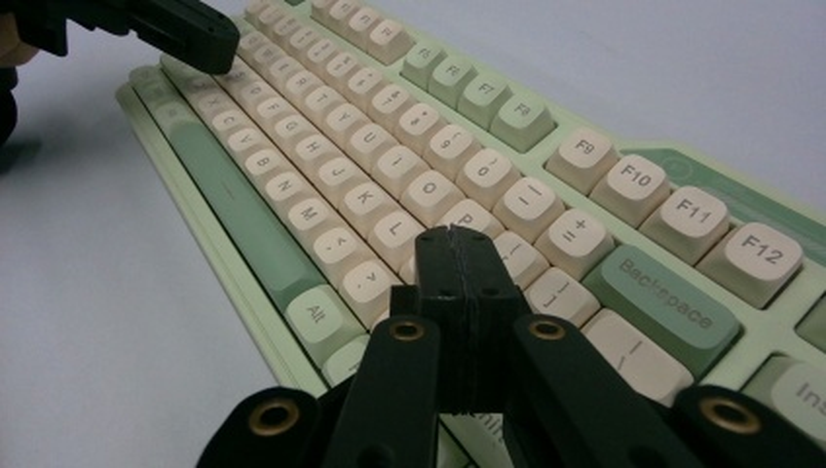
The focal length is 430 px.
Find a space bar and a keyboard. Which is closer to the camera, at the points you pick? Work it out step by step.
Space bar: pixel (283, 268), depth ≈ 14.3 cm
Keyboard: pixel (363, 139), depth ≈ 17.0 cm
Compare the depths: 14.3 < 17.0
Closer to the camera: space bar
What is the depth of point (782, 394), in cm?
9.5
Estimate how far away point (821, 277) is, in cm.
11.3
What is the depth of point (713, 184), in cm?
13.4
